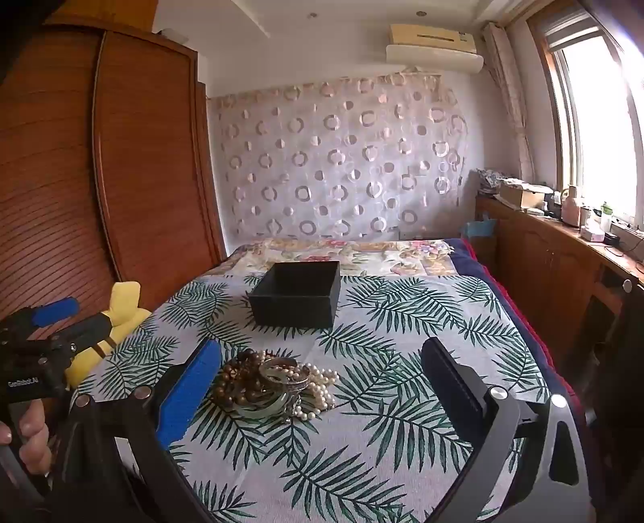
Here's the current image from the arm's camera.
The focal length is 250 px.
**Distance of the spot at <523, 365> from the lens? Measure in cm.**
~22.6 cm.

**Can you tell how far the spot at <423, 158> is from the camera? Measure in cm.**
~185.3 cm.

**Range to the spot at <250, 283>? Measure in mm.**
~538 mm.

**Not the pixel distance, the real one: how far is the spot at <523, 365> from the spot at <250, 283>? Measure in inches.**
~21.0 in.

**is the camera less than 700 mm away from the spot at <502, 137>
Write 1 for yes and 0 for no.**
0

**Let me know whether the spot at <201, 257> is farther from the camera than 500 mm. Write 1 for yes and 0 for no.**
1

